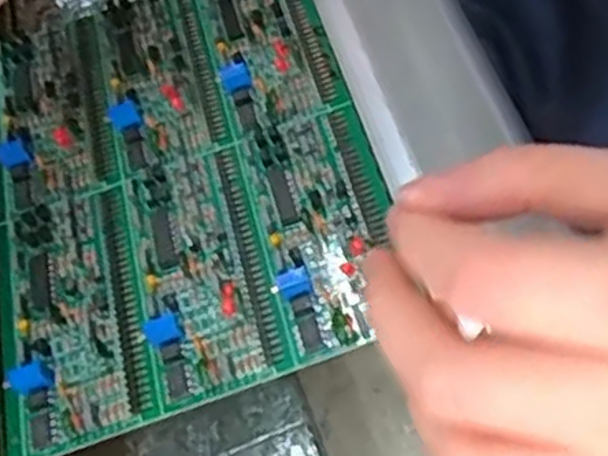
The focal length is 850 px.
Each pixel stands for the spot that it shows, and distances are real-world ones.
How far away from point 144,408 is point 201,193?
7.0 centimetres

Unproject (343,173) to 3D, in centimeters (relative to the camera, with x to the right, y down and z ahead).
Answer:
(1.3, -1.9, 28.0)

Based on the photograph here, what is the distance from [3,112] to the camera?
1.049 feet

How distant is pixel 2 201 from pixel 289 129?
0.10m

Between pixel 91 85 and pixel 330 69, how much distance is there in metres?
0.09

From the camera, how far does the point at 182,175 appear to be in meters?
0.29

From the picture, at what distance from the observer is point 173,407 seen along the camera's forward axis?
10.11 inches

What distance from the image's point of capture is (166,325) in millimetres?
261

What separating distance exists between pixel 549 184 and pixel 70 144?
187mm

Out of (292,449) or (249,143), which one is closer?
(249,143)

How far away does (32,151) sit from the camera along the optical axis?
30.9 centimetres

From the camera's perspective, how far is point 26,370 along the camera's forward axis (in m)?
0.26

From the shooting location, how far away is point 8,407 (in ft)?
0.87

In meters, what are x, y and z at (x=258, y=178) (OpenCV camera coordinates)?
(-0.015, -0.017, 0.283)

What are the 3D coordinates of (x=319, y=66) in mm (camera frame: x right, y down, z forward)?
(6, -59, 303)

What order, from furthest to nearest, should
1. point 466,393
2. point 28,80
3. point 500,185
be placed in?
1. point 28,80
2. point 500,185
3. point 466,393

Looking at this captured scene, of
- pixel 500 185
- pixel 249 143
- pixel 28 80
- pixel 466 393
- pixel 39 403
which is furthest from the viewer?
pixel 28 80

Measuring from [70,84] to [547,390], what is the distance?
0.750 ft

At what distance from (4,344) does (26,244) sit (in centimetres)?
3.4

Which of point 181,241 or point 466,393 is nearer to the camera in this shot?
point 466,393

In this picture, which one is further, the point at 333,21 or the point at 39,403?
the point at 333,21

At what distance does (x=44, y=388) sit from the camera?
0.27 m

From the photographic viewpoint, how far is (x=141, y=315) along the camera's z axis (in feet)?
0.89
